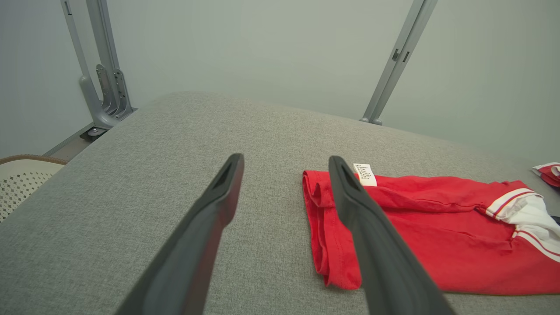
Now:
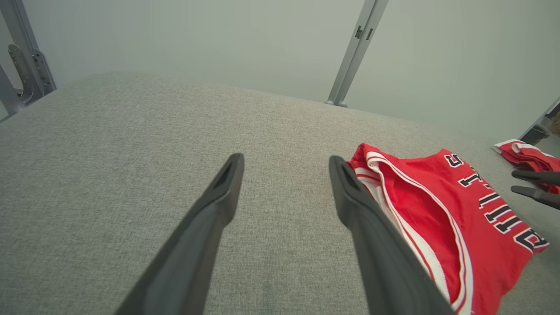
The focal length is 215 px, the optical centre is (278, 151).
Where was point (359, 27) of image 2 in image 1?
[396, 50]
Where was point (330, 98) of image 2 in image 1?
[365, 115]
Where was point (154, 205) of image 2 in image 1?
hidden
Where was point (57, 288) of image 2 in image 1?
hidden
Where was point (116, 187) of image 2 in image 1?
[206, 180]
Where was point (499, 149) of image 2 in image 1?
[539, 172]
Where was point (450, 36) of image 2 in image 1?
[490, 58]
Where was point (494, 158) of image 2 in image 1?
[531, 180]
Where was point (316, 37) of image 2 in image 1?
[355, 60]
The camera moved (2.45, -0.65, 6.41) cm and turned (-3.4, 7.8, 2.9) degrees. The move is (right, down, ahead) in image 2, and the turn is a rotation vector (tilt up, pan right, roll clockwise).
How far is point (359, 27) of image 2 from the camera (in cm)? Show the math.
Same point in image 1: (396, 50)
Lens distortion: small
With the camera's turn undone = (396, 50) rotated by (3.4, -7.8, -2.9) degrees = (358, 36)
Disparity in y = 36 − 27 = 9 px, too small to triangulate
Depth ≈ 63.6 cm
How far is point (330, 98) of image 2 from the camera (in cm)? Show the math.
Same point in image 1: (365, 115)
Lens distortion: small
With the camera's turn undone = (365, 115) rotated by (3.4, -7.8, -2.9) degrees = (331, 100)
Disparity in y = 100 − 98 = 2 px, too small to triangulate
Depth ≈ 77.3 cm
